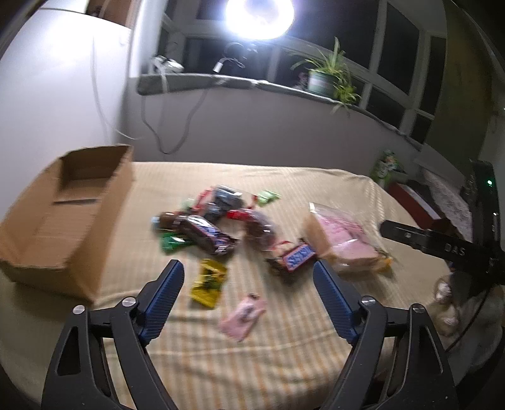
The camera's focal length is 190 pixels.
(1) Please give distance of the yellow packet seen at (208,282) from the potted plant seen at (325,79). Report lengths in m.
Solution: 0.830
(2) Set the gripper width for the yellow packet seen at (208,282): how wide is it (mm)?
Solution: 26
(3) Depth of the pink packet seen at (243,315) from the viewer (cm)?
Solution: 15.8
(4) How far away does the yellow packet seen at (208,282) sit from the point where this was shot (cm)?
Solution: 17.5
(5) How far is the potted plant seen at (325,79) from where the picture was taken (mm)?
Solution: 621
